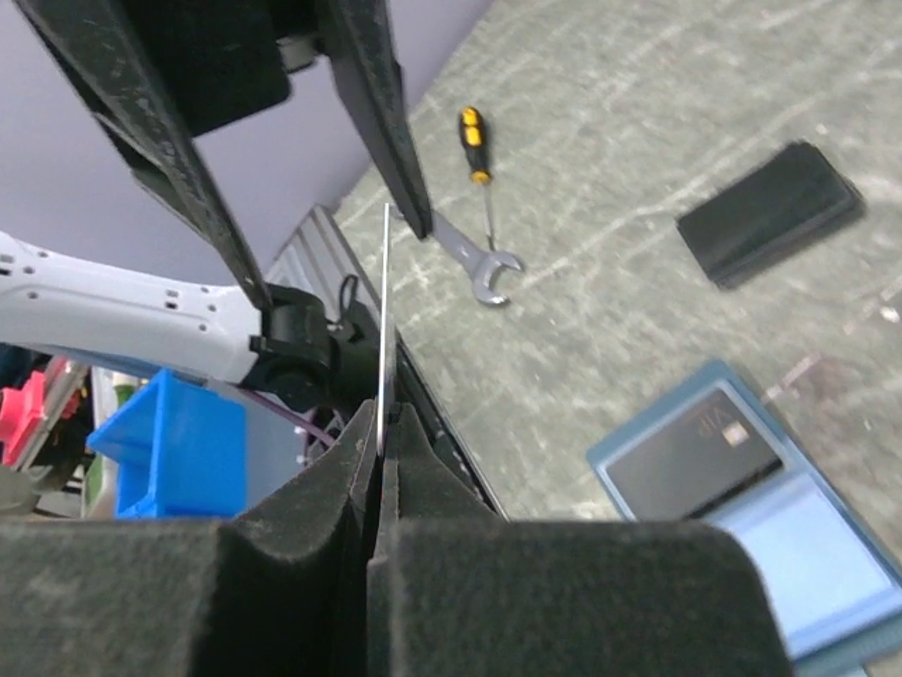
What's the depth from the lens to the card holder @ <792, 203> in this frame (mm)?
I'd estimate 362 millimetres.
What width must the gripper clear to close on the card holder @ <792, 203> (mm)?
That'd be about 59 millimetres.
